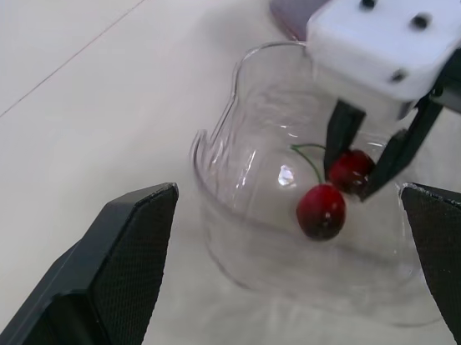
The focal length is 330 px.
If a curtain were drawn across the photo starting from the right edge, would the bright red cherry at pixel <321, 211> be hidden before the centre is?
yes
In a left-right mirrored copy of this photo, which side shows the bright red cherry at pixel <321, 211>, left or right?
left
